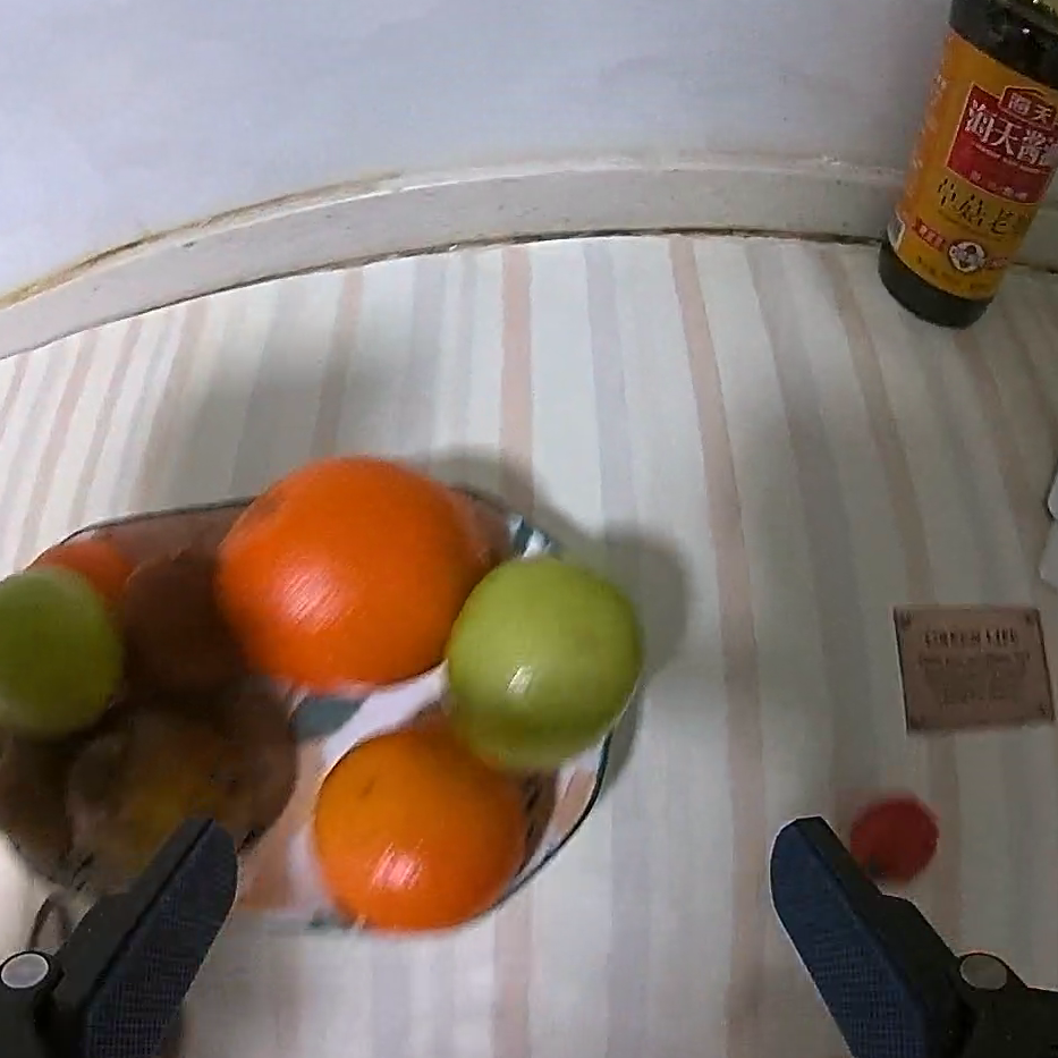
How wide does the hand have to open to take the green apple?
~5.2 centimetres
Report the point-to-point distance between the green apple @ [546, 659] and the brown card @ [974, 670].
~17.8 centimetres
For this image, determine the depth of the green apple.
~18.0 centimetres
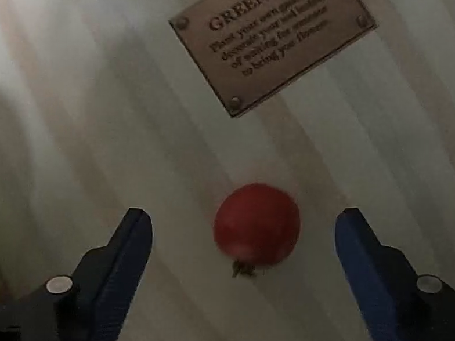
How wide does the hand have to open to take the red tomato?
~3.3 centimetres
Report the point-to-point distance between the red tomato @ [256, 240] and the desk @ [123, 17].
~10.4 centimetres
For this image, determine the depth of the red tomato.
~11.9 centimetres
